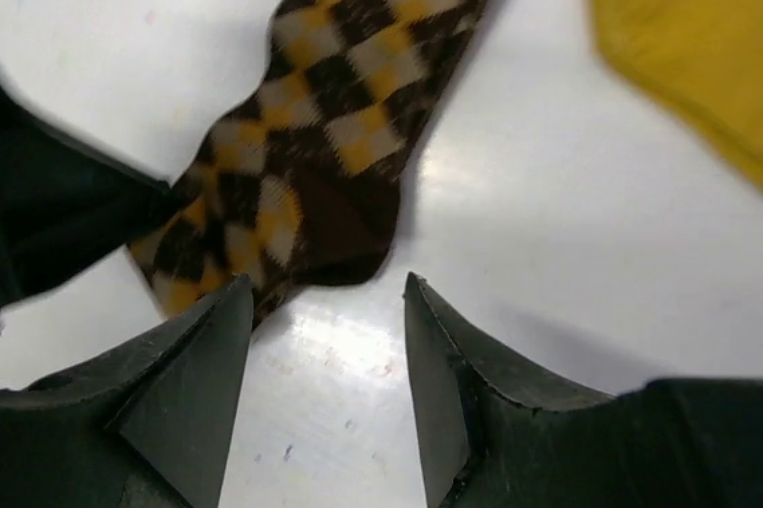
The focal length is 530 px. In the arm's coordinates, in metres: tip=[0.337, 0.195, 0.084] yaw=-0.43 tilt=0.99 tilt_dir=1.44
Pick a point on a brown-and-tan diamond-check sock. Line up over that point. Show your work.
Brown-and-tan diamond-check sock: at (290, 184)
Spot straight below the gripper: (405, 279)
Error right in the image ~ -0.043 m
Error up in the image ~ 0.039 m
Image right, in the arm's axes = (cos(yaw), sin(yaw)) = (cos(-0.43), sin(-0.43)) = (0.909, -0.417)
Image up, in the arm's axes = (-sin(yaw), cos(yaw)) = (0.417, 0.909)
Move = error right * image right + error up * image up = -0.043 * (0.909, -0.417) + 0.039 * (0.417, 0.909) = (-0.023, 0.053) m
Goal = tip + move = (0.337, 0.195) + (-0.023, 0.053) = (0.314, 0.248) m
Distance to move = sqrt((-0.023)**2 + 0.053**2) = 0.058 m
Lined up to begin with (within 0.02 m)? 0.058 >= 0.02, so no
